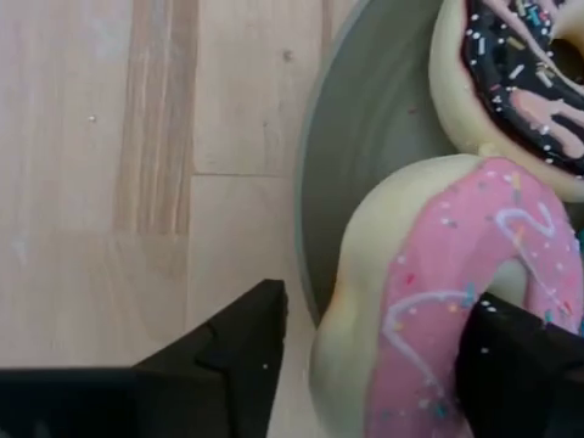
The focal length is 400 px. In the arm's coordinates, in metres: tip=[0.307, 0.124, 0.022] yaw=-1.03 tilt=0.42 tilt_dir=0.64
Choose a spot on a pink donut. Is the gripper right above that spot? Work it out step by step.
Pink donut: at (455, 303)
Where the gripper would land: (361, 288)
Gap right in the image ≈ 0.017 m
Gap up in the image ≈ 0.001 m
Image right, in the arm's axes = (cos(yaw), sin(yaw)) = (cos(-1.03), sin(-1.03)) = (0.515, -0.857)
Image up, in the arm's axes = (-sin(yaw), cos(yaw)) = (0.857, 0.515)
Move = gap right × image right + gap up × image up = 0.017 × (0.515, -0.857) + 0.001 × (0.857, 0.515) = (0.010, -0.014) m
New position = tip + move = (0.307, 0.124) + (0.010, -0.014) = (0.317, 0.110) m
Distance to move = √(0.010² + (-0.014)²) = 0.017 m
Lined up (within 0.02 m)? 0.017 < 0.02, so yes
